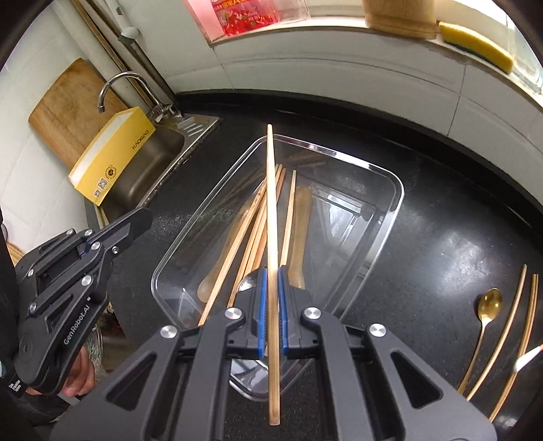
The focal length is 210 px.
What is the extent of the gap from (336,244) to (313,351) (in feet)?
0.58

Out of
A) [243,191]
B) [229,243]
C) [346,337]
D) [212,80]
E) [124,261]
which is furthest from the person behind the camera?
[212,80]

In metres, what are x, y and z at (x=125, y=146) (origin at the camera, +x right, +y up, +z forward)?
(-0.437, 0.227, 0.477)

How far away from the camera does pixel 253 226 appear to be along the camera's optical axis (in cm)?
26.9

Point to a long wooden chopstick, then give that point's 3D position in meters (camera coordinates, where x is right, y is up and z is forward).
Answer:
[270,204], at (-0.001, 0.013, 0.148)

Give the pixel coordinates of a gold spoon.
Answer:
(489, 305)

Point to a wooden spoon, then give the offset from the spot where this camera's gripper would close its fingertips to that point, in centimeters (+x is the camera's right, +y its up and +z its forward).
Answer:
(300, 234), offset (3.2, 2.3, 11.5)

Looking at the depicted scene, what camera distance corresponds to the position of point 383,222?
0.18m

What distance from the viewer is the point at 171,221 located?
33.2 cm

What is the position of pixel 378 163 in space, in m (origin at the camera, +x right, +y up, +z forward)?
(0.152, 0.085, 0.262)

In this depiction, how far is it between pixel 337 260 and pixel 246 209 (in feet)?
0.45

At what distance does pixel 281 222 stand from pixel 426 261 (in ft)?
0.61

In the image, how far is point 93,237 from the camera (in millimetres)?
100

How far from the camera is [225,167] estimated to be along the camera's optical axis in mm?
349

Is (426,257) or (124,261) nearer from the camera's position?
(426,257)

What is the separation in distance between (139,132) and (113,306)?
498 millimetres

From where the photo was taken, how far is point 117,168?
1.566 feet

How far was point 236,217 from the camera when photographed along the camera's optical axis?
28.4cm

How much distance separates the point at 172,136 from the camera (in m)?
0.48

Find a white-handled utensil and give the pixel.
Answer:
[529,356]

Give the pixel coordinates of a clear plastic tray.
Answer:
[397, 190]

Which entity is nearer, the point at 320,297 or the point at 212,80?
the point at 320,297
